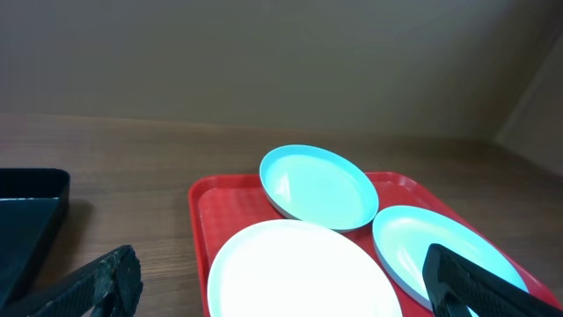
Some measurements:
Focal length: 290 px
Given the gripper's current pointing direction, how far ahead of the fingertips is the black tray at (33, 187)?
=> 7.8 in
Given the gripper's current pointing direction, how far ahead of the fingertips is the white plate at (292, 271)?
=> 6.1 in
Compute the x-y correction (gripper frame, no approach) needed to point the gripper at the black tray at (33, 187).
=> 10.9 in to the left, 3.8 in down
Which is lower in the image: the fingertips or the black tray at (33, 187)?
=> the fingertips
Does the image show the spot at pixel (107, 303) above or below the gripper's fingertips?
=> below
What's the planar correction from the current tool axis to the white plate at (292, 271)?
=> 0.5 in to the right, 6.9 in down
